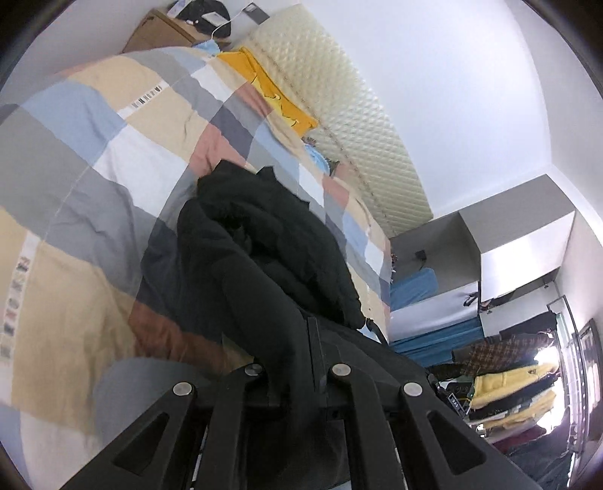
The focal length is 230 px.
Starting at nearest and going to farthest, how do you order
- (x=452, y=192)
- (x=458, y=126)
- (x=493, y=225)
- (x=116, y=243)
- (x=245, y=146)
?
(x=116, y=243) < (x=245, y=146) < (x=458, y=126) < (x=493, y=225) < (x=452, y=192)

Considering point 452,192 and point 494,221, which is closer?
point 494,221

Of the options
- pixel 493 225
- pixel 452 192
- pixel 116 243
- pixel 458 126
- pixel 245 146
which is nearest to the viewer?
pixel 116 243

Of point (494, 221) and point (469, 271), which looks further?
point (469, 271)

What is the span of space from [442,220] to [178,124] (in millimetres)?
1848

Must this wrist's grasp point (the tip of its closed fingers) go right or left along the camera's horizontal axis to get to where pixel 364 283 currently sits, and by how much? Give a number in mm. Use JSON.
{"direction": "right", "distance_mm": 342}

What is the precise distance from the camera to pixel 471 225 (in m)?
1.352

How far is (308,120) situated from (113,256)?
1157mm

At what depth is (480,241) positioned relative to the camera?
1252mm

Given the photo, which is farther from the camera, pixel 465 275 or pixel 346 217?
pixel 465 275

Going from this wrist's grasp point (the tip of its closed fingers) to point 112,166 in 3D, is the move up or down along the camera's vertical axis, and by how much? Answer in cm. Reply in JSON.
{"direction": "up", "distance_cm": 20.8}

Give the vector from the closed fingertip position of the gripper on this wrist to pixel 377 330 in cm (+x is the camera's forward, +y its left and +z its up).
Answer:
(94.0, -39.1, -30.0)

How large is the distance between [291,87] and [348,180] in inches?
25.81

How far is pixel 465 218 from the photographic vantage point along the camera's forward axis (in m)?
1.421

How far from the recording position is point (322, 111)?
3.642 feet

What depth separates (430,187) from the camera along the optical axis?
1474 millimetres

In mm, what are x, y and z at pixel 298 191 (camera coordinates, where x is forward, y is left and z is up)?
(883, 0, 281)

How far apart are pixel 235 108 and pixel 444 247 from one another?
6.354ft

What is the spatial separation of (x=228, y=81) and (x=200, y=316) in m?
0.884

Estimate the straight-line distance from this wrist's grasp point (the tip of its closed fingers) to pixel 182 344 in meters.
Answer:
0.277

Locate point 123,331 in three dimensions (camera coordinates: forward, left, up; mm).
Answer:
(245, 246, -96)

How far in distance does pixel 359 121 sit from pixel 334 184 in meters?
0.437

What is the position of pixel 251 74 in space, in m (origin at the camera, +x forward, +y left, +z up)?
(0.772, 0.213, 0.856)

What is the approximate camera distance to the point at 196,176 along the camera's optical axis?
1.532 ft

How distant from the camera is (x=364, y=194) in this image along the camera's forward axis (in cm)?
149.6

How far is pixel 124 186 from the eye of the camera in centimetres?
30.3

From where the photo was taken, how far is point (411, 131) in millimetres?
1190
